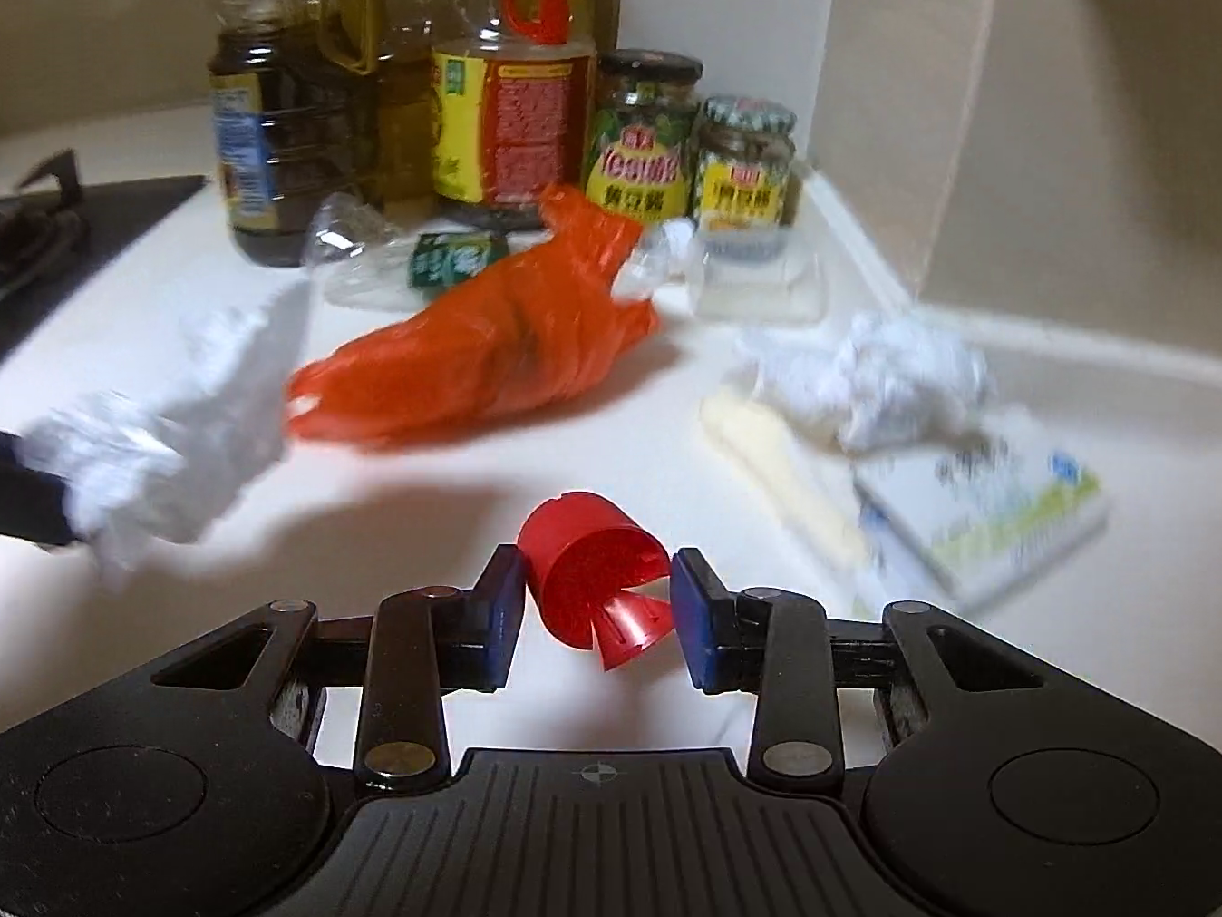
**For someone facing the lens head-on, which arm, right or left, could reach the small carton at (989, 499) without crossing their body?
a: left
b: right**
a

**A curtain is raised over the photo from its bottom edge. Which of the red plastic cap at (589, 575) or the oil bottles at (508, 73) gets covered first?
a: the red plastic cap
b: the oil bottles**
a

**Would lifting the small carton at (989, 499) straight up in the picture leave it on the right side of the image?
a: no
b: yes**
b

